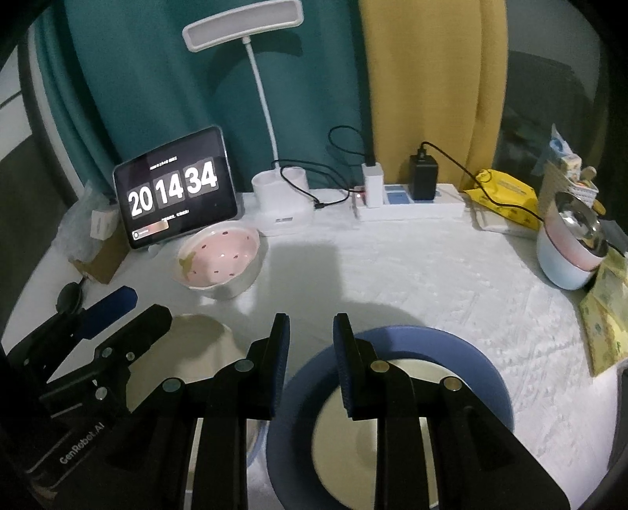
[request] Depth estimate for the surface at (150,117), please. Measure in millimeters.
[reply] 343
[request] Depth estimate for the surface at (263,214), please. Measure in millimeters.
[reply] 403
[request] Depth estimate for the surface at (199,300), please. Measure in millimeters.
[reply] 305
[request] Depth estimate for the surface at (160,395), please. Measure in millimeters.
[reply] 56
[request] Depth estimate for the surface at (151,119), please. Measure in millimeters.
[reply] 347
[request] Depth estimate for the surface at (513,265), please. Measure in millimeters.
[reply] 258
